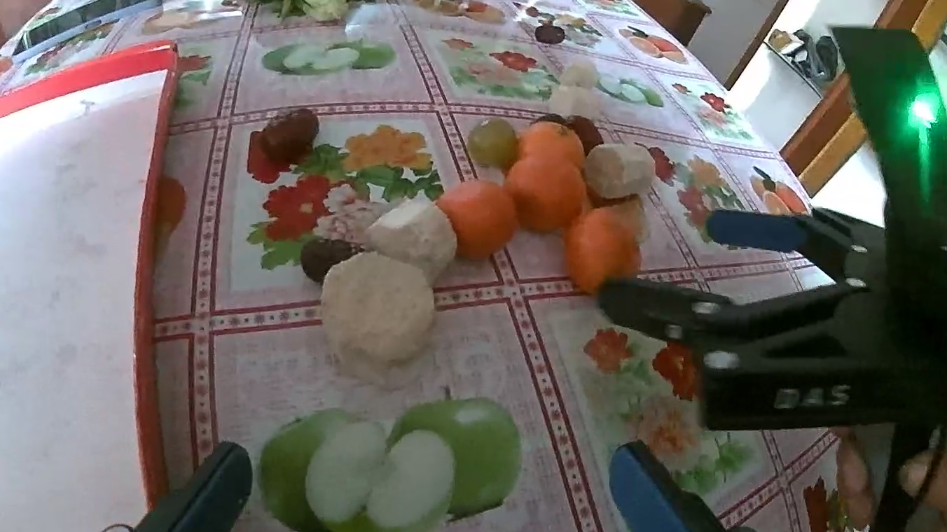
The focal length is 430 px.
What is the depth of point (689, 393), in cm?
16.8
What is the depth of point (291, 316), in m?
0.150
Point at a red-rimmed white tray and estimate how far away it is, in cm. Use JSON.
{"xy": [71, 418], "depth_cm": 11.0}
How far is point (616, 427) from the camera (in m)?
0.154
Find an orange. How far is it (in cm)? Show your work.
Pixel: (480, 212)
Edge pixels: (466, 181), (495, 252)
Span in pixels = sqrt((495 - 466)^2 + (252 - 181)^2) = 77 px
Physical span ≈ 3.0 cm
Distance from the camera = focal length * physical span / span in pixels = 430 * 3.0 / 77 = 16.8 cm
